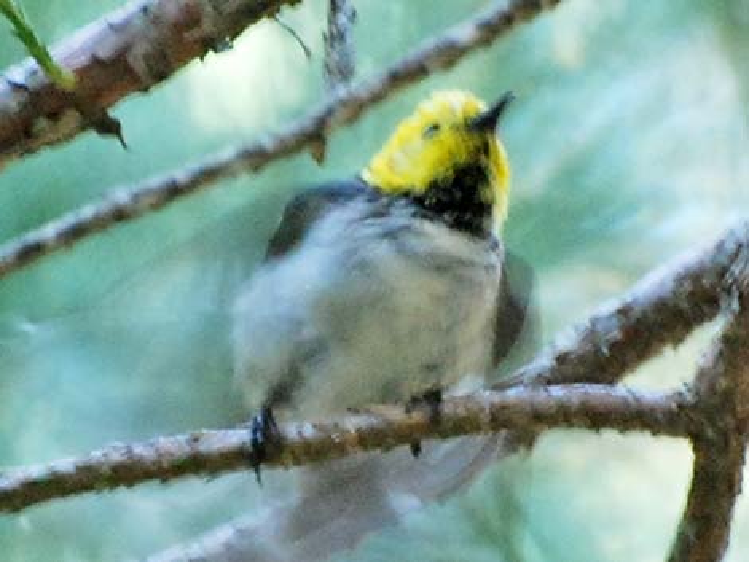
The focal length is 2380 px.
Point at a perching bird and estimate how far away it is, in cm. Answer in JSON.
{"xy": [383, 314], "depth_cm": 42.0}
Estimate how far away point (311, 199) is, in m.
0.429
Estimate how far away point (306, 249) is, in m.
0.430
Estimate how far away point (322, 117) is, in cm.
38.1
